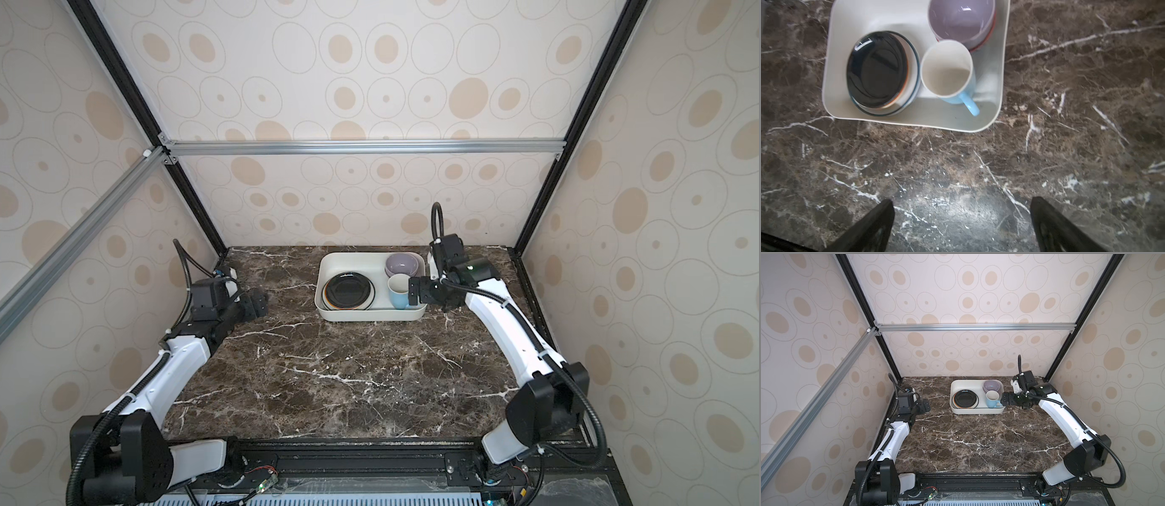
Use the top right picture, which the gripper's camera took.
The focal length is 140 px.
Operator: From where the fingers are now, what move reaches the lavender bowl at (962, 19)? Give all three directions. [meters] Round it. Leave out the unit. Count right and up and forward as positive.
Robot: +0.00, +0.14, +0.27
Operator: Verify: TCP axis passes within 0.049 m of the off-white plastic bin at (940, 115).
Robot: no
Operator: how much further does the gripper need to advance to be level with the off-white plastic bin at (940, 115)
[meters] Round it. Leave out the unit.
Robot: 0.23
